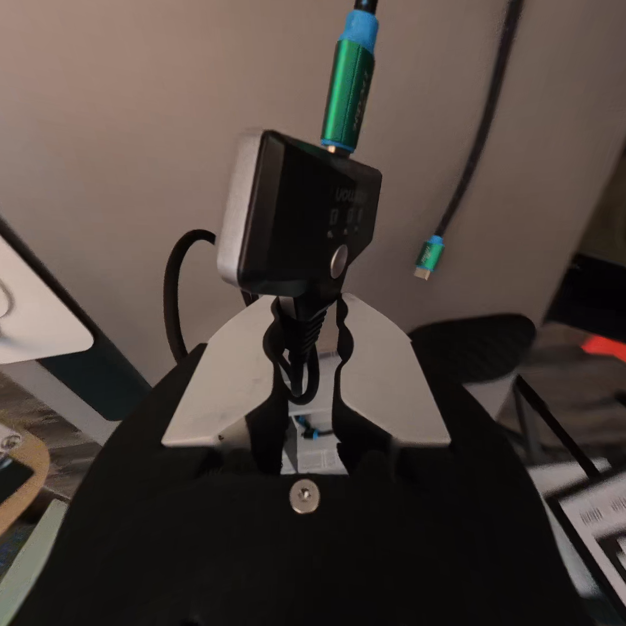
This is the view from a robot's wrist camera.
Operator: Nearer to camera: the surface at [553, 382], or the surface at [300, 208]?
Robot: the surface at [300, 208]
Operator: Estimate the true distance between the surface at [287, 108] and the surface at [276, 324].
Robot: approx. 198 millimeters
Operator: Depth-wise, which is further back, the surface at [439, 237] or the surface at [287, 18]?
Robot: the surface at [439, 237]
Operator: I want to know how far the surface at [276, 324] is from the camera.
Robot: approx. 103 millimeters
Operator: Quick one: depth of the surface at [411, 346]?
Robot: approx. 95 millimeters
